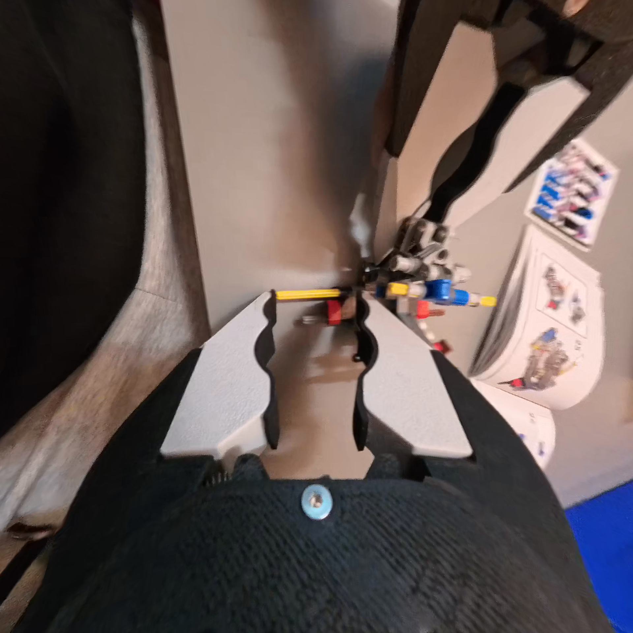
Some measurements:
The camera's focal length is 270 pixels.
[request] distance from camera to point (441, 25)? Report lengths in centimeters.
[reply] 8.5
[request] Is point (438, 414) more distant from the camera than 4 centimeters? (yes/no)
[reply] yes
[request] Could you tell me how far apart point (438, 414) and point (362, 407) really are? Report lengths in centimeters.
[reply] 2.0
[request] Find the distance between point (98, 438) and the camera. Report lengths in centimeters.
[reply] 17.8
